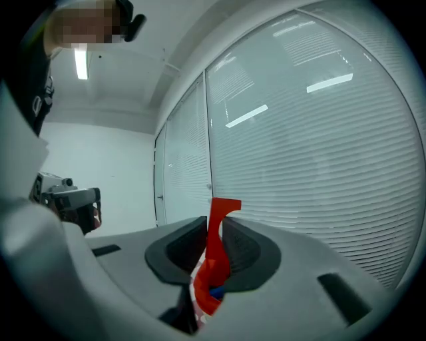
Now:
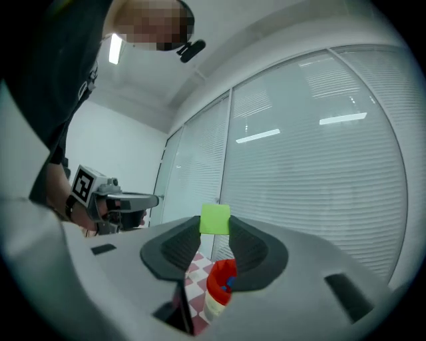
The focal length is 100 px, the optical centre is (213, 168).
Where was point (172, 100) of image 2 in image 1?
[151, 100]
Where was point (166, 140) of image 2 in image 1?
[154, 141]
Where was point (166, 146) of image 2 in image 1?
[155, 147]
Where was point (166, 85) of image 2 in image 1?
[142, 86]
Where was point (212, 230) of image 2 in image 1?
moved
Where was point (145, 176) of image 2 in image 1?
[142, 182]
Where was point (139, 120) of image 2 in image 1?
[123, 128]
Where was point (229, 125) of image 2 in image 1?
[207, 107]
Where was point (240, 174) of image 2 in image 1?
[227, 154]
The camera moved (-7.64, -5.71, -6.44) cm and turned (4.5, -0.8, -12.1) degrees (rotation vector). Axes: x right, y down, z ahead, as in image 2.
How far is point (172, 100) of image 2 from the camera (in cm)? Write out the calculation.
Match in image 1: (151, 100)
Lens distortion: too large to triangulate
Depth by eye ≈ 236.5 cm
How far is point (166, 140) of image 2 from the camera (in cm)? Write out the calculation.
Match in image 1: (154, 141)
Lens distortion: too large to triangulate
Depth by eye ≈ 247.5 cm
